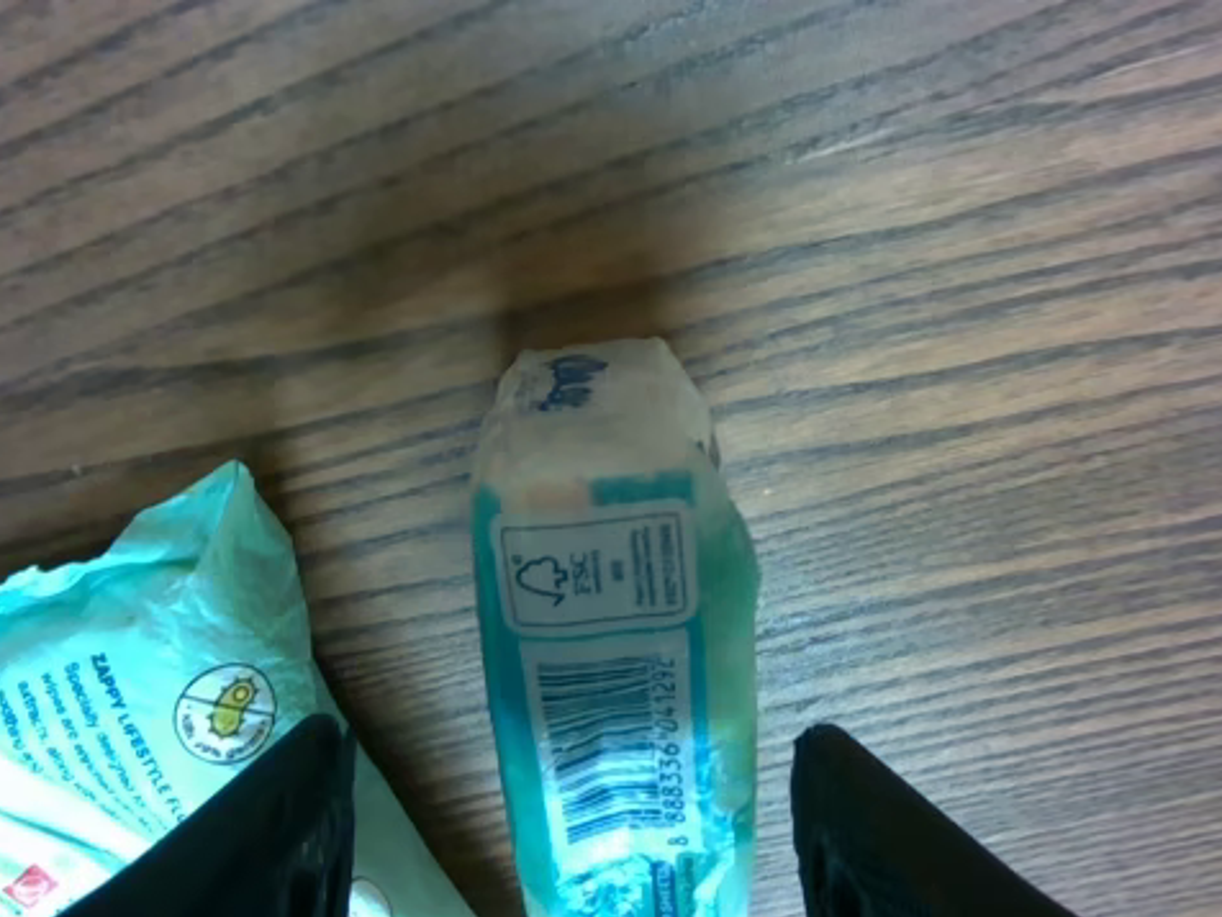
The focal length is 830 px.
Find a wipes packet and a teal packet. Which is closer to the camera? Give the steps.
Wipes packet: pixel (14, 741), depth: about 10.3 cm
Teal packet: pixel (612, 543), depth: about 7.6 cm
Compare the depths: 7.6 < 10.3
Closer: teal packet
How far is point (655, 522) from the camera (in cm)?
7.6
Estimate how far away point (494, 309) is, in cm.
12.1
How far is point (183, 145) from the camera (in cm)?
11.2
